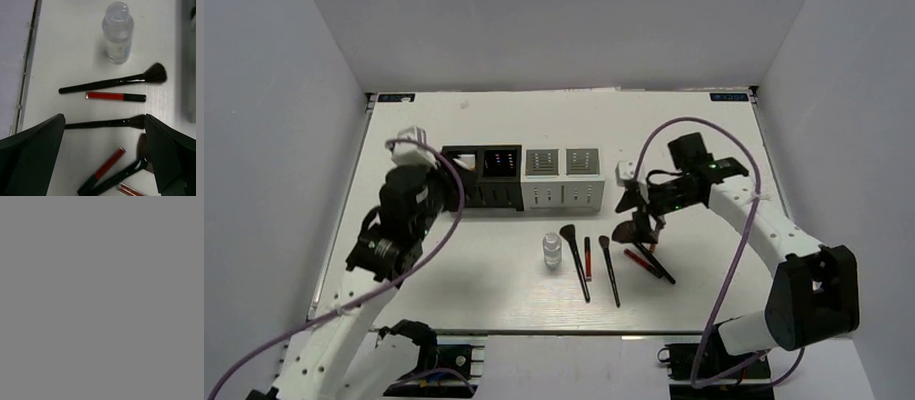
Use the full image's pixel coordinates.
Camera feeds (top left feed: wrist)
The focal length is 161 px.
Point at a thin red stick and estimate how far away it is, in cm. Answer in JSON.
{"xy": [116, 96], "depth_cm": 27.4}
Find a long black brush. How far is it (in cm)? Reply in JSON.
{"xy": [113, 81], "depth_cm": 27.9}
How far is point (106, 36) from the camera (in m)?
0.207
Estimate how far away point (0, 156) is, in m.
0.065
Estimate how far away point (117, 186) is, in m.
0.261
